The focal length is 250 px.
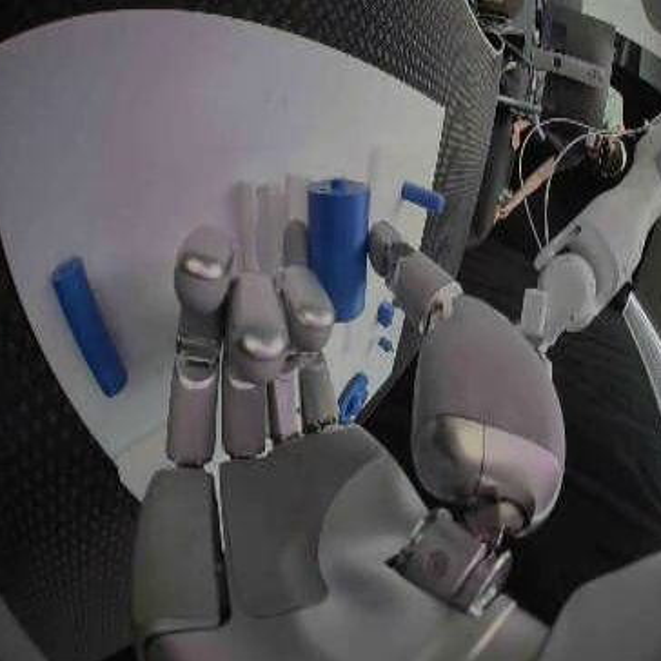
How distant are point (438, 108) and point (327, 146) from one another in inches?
7.38

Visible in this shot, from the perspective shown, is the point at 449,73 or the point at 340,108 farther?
the point at 449,73

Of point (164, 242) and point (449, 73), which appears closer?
point (164, 242)

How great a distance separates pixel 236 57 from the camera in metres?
0.076

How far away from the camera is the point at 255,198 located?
0.118 metres

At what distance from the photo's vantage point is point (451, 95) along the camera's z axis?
0.234 m

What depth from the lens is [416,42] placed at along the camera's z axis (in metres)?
0.152

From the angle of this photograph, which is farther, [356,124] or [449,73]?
[449,73]

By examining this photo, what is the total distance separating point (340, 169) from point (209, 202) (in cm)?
9.2

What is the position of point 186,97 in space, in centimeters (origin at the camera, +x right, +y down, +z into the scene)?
(-6.2, -7.5, 7.2)

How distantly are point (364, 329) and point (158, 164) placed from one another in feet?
0.785

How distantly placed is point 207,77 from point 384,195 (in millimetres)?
164

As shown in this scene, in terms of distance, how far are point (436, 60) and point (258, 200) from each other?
24.6 centimetres

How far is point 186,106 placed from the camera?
7.3 cm

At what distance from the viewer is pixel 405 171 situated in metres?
0.215

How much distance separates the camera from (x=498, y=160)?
3.142ft

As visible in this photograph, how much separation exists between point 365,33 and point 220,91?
4.57 inches

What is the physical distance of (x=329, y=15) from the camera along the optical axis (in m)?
0.094

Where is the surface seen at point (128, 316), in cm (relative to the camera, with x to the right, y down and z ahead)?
(-9.5, -0.2, 9.2)

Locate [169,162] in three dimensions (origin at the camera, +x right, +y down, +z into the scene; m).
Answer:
(-0.069, -0.054, 0.080)

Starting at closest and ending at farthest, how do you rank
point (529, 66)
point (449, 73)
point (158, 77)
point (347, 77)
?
point (158, 77), point (347, 77), point (449, 73), point (529, 66)

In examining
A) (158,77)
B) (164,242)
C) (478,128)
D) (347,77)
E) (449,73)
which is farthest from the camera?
(478,128)

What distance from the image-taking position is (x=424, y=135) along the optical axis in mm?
216
